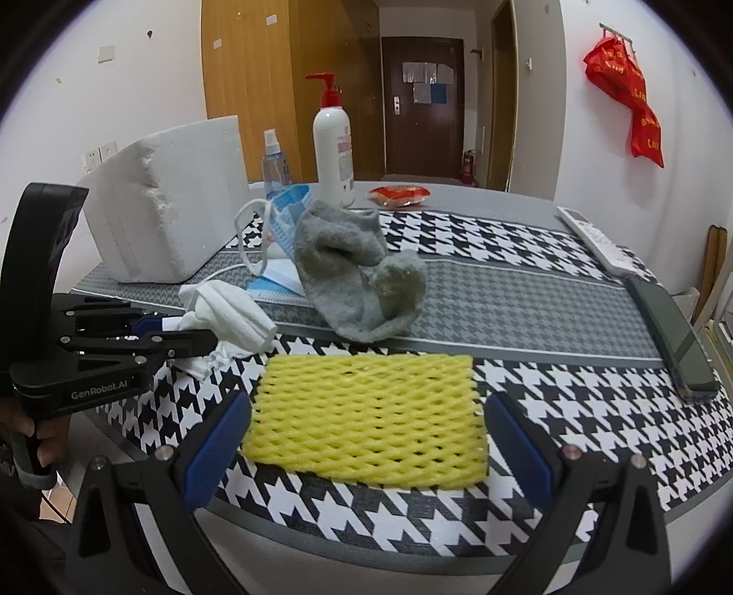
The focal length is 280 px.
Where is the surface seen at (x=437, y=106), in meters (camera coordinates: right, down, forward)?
(0.898, -2.606, 2.777)

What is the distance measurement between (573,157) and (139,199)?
1.434m

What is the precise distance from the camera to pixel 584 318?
18.2cm

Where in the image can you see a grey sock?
(362, 284)

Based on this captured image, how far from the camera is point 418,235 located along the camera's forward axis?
29.8 centimetres

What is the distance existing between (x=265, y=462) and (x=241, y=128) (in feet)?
5.437

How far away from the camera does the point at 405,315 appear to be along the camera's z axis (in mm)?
165

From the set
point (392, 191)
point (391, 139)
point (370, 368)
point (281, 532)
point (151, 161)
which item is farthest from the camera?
point (391, 139)

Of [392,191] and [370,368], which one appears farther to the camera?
[392,191]

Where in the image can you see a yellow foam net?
(367, 412)

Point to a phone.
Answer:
(674,334)

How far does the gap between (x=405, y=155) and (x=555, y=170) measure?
2.786 m

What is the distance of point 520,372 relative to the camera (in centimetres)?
15.1

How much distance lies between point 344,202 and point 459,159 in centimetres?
360.2

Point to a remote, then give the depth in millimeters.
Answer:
[596,238], 260 millimeters

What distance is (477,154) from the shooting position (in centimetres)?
282.4

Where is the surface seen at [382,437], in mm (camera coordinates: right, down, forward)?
(7, 55, 114)

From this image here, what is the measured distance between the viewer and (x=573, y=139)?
2.606 ft

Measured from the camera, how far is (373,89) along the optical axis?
242.9 centimetres

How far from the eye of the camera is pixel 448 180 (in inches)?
128.18

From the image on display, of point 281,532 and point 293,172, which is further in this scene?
point 293,172
